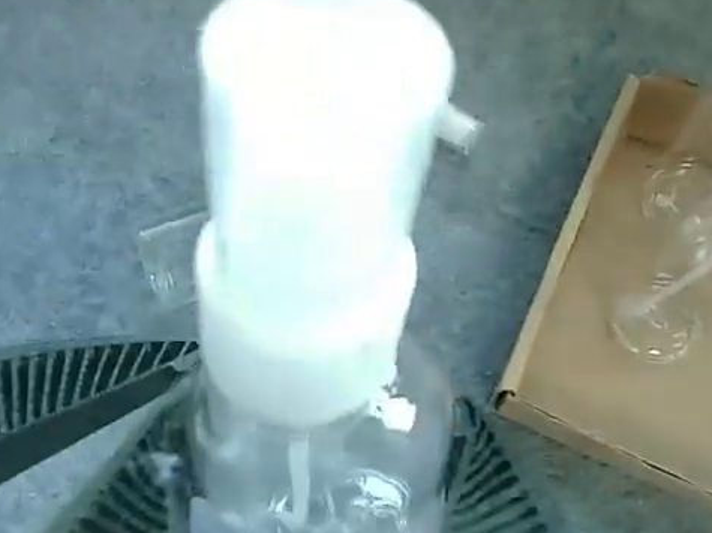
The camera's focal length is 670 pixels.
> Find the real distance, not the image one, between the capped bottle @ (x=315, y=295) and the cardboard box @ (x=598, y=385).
Around 23.5 cm, point to point.
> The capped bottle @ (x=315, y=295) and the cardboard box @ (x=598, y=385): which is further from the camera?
The farther one is the cardboard box.
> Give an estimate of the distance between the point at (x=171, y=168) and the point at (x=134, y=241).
~4.2 cm
